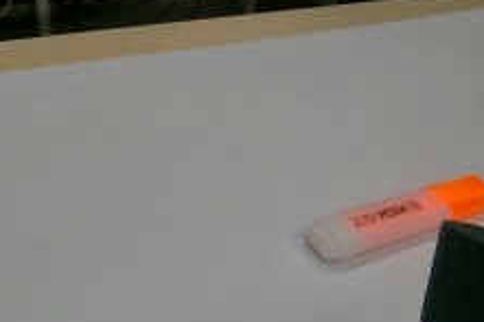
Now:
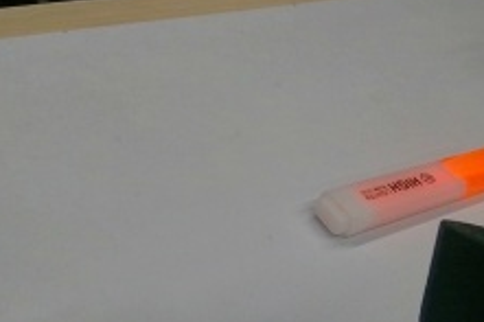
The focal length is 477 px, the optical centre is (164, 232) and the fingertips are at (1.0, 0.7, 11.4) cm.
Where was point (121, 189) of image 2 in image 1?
[122, 217]
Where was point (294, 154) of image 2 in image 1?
[287, 182]
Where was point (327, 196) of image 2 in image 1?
[318, 223]
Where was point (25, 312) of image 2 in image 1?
out of view
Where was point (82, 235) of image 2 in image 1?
[83, 260]
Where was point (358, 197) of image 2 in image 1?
[348, 224]
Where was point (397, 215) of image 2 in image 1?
[386, 241]
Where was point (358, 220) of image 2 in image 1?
[348, 245]
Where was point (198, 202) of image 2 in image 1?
[194, 229]
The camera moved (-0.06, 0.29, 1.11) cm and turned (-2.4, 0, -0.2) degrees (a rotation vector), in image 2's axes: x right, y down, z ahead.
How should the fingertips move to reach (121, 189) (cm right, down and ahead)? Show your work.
Match in image 1: (122, 217)
Lens distortion: small
Corrected for the turn = (122, 217) rotated by (2.4, 0, 0.2) degrees = (122, 197)
Disparity in y = 197 − 189 = 8 px, too small to triangulate
Estimated depth ≈ 24.5 cm
Right of the camera = (x − centre x) × depth / focal length = (121 − 164) × 24.5 / 477 = -2.2 cm
Down from the camera = (y − centre y) × depth / focal length = (189 − 232) × 24.5 / 477 = -2.2 cm
From the fingertips = (right, down, depth) − fingertips = (-2.2, -2.2, 24.5) − (1.0, 0.7, 11.4) = (-3.2, -2.9, 13.1) cm
Is that point where the fingertips would close? no
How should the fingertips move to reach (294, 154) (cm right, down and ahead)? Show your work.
Match in image 1: (287, 182)
Lens distortion: small
Corrected for the turn = (287, 182) rotated by (2.4, 0, 0.2) degrees = (288, 162)
Disparity in y = 162 − 154 = 8 px, too small to triangulate
Estimated depth ≈ 27.2 cm
Right of the camera = (x − centre x) × depth / focal length = (294 − 164) × 27.2 / 477 = 7.4 cm
Down from the camera = (y − centre y) × depth / focal length = (154 − 232) × 27.2 / 477 = -4.4 cm
From the fingertips = (right, down, depth) − fingertips = (7.4, -4.4, 27.2) − (1.0, 0.7, 11.4) = (6.4, -5.1, 15.8) cm
Is that point where the fingertips would close? no
